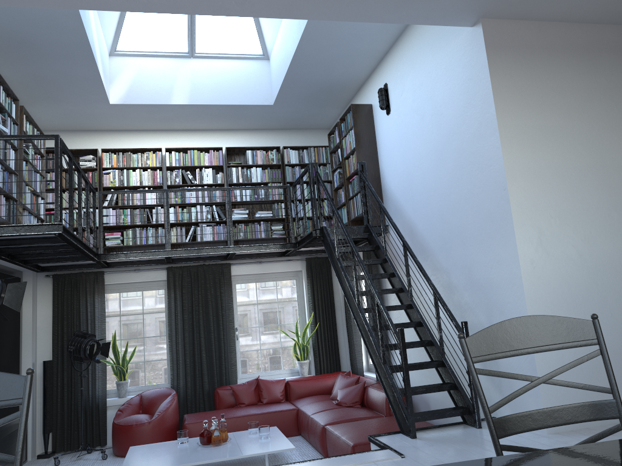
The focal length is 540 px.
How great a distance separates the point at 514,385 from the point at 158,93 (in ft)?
18.8

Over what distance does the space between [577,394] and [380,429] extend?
6.20 ft

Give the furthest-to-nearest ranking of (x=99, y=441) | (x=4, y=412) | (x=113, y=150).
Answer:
(x=113, y=150), (x=99, y=441), (x=4, y=412)

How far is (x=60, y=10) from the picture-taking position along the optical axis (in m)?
5.06

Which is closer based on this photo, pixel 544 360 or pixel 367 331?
pixel 544 360

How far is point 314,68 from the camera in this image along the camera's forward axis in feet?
22.1

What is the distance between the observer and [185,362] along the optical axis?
302 inches

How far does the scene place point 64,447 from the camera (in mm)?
7106

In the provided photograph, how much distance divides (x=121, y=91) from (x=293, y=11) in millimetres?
3985

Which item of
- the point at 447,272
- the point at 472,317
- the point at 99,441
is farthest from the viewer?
the point at 99,441

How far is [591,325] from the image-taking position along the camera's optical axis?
150 cm

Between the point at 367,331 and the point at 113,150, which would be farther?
the point at 113,150

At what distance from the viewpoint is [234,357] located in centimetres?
787

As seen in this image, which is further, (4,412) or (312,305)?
(312,305)

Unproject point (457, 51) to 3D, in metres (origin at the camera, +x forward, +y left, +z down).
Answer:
(4.89, -1.33, -1.45)

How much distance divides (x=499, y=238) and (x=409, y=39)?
2.63 meters

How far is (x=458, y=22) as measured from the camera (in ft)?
14.9

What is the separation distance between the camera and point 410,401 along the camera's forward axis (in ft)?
13.7

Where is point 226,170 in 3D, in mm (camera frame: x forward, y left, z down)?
(8312, 1308, -637)

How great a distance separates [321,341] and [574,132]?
4.99m

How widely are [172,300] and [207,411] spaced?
1645 millimetres

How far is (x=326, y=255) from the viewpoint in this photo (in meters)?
8.58

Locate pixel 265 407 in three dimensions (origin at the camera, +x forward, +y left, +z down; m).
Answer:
(7.06, 0.59, 2.57)
